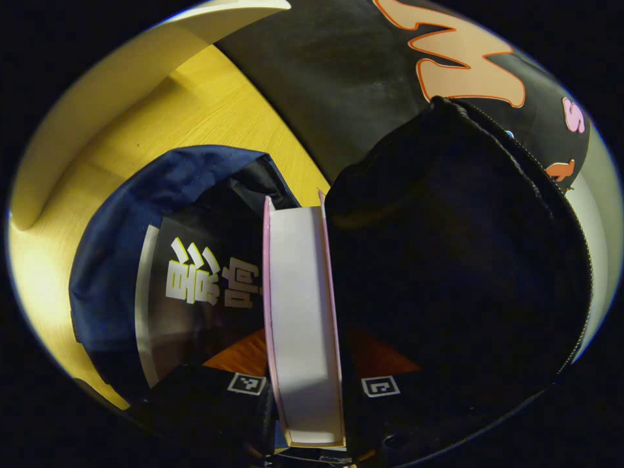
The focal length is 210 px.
Prompt: The pink-covered book at pixel x=302, y=312 from the spot at x=292, y=276, distance? Use mm. Roughly is fine.
Response: 21 millimetres

Prompt: Is the camera more than 40 millimetres away from the pink-covered book at pixel x=302, y=312? True or false?
Response: true

Prompt: What's the depth to the spot at x=322, y=334? Use mm. Roughly is fine.
Response: 84 millimetres

Prompt: Quick one: depth of the spot at x=292, y=276? Use mm. Roughly is fine.
Response: 100 millimetres

